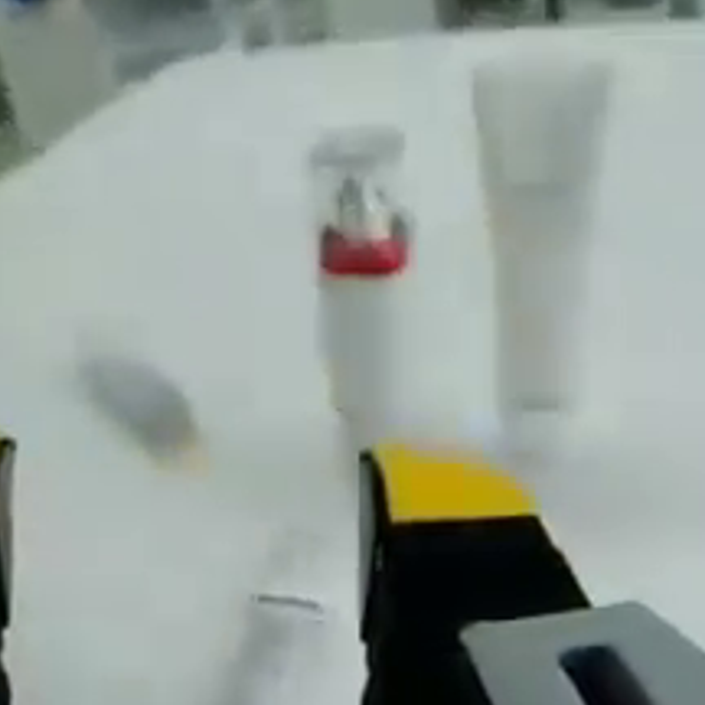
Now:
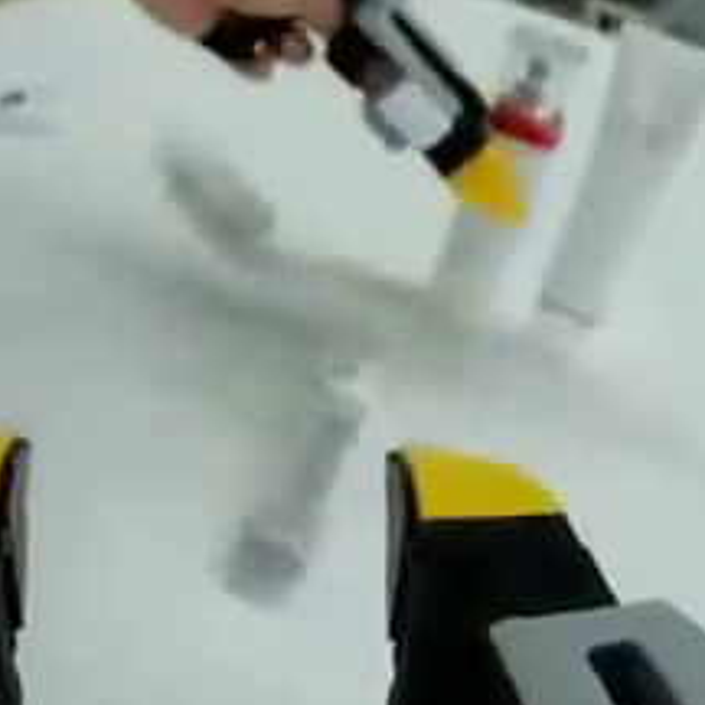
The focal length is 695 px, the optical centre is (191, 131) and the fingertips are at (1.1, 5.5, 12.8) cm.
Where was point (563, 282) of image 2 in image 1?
[517, 376]
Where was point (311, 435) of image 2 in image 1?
[263, 634]
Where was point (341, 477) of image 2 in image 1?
[294, 681]
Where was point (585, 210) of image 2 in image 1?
[512, 286]
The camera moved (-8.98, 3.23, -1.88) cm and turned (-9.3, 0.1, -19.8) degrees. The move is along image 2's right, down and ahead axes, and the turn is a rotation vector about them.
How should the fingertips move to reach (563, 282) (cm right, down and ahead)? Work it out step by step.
Match in image 1: (517, 376)
Lens distortion: too large to triangulate
Depth: about 32.0 cm
Right of the camera: about 19.4 cm
Down from the camera: about 7.9 cm
Offset = (right, down, depth) - fingertips = (19.4, 7.9, 32.0) - (1.1, 5.5, 12.8) = (18.3, 2.4, 19.2) cm
Is that point where the fingertips would close? no
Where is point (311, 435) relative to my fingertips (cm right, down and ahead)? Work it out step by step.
Match in image 1: (263, 634)
Lens distortion: too large to triangulate
Depth: about 25.2 cm
Right of the camera: about 4.7 cm
Down from the camera: about 12.0 cm
Offset = (right, down, depth) - fingertips = (4.7, 12.0, 25.2) - (1.1, 5.5, 12.8) = (3.6, 6.5, 12.4) cm
Is that point where the fingertips would close? no
